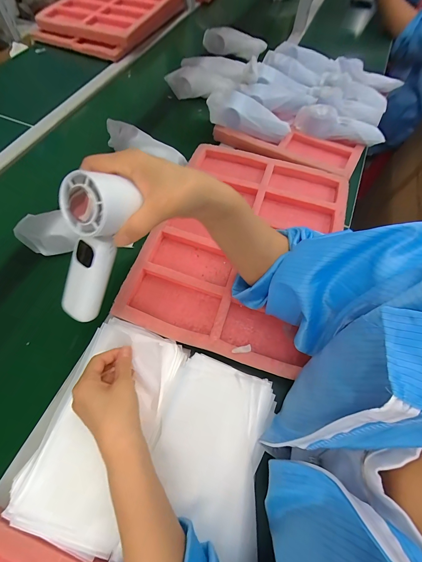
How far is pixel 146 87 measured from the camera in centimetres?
83.9

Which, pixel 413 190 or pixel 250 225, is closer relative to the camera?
pixel 250 225

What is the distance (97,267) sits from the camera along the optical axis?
255 mm

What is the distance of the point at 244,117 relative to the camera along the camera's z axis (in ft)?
1.936

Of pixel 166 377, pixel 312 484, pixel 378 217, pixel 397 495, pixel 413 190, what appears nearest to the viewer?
pixel 397 495

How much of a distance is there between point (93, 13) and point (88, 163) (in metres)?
1.063

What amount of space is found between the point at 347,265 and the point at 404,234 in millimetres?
59

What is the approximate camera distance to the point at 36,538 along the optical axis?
0.914 ft

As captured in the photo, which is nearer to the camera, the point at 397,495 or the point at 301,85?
the point at 397,495

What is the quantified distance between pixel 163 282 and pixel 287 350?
0.227 metres

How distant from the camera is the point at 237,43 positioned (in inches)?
33.55

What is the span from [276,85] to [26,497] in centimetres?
89.6

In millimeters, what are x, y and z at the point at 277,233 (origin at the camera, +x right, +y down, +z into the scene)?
(94, -66, 366)

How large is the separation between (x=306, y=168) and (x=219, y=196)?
39.0cm

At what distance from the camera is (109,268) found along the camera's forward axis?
262 mm

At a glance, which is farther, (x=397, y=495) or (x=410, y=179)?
(x=410, y=179)

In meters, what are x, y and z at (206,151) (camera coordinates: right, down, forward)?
(-0.011, -0.289, 0.582)

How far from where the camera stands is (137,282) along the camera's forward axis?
43.1cm

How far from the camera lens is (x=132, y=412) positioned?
0.916ft

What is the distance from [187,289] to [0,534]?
13.91 inches

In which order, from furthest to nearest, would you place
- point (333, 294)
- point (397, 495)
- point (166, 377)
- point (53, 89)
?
1. point (53, 89)
2. point (166, 377)
3. point (333, 294)
4. point (397, 495)

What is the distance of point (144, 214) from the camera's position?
0.229 m

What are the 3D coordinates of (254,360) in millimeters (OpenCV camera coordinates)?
(63, 115, 377)
